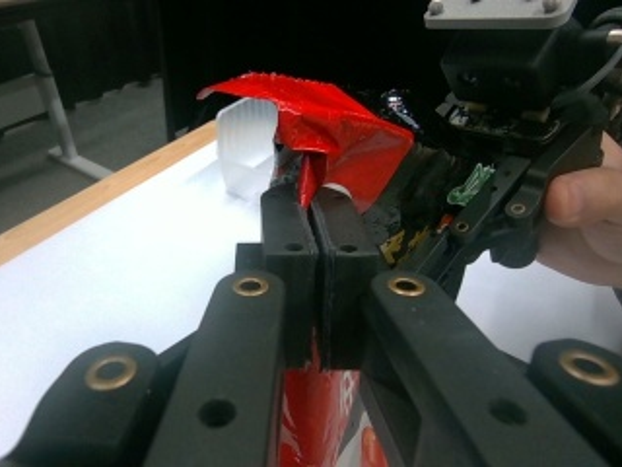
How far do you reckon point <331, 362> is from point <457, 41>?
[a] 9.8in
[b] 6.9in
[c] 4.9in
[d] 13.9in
[b]
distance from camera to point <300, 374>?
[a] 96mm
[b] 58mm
[a]
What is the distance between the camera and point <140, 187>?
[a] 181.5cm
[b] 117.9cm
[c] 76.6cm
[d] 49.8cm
[d]
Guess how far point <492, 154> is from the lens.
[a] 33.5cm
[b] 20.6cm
[b]
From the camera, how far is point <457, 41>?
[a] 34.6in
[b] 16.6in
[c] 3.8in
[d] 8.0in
[d]
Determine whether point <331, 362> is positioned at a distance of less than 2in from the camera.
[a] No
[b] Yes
[a]
